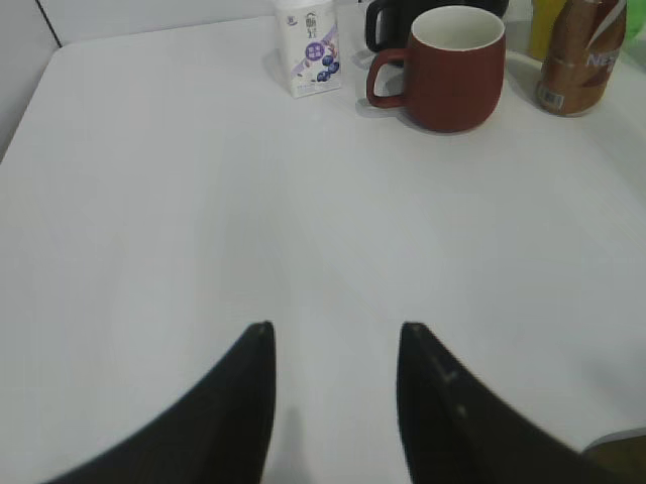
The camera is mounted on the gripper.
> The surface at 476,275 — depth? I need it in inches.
roughly 13.8 in
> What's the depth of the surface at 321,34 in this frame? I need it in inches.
roughly 18.8 in
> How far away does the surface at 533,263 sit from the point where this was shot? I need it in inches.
roughly 13.9 in
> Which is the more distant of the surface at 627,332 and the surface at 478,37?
the surface at 478,37
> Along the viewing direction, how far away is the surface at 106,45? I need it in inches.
roughly 25.0 in
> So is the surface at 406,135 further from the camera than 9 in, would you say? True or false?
true
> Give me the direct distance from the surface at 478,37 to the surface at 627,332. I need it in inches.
roughly 10.8 in
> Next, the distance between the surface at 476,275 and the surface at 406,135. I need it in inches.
roughly 6.6 in
